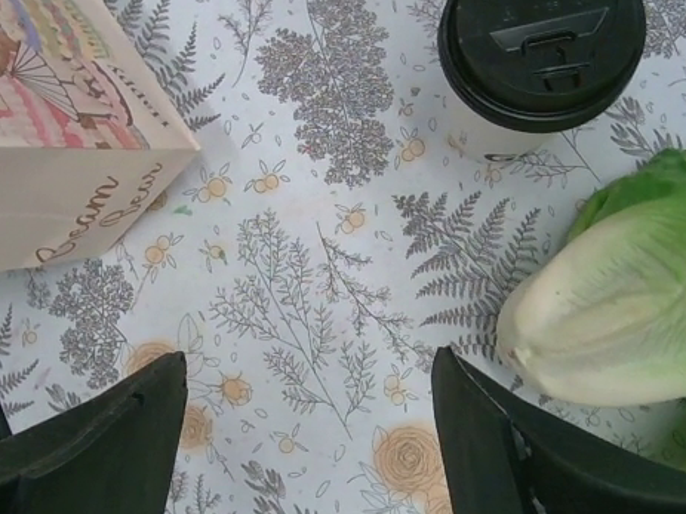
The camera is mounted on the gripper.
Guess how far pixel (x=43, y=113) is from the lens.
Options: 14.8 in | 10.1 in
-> 10.1 in
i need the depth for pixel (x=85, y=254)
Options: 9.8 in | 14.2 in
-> 14.2 in
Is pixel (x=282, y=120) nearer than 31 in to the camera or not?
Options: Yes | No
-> Yes
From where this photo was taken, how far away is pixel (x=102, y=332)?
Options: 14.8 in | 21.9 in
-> 14.8 in
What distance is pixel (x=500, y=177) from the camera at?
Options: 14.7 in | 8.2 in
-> 14.7 in
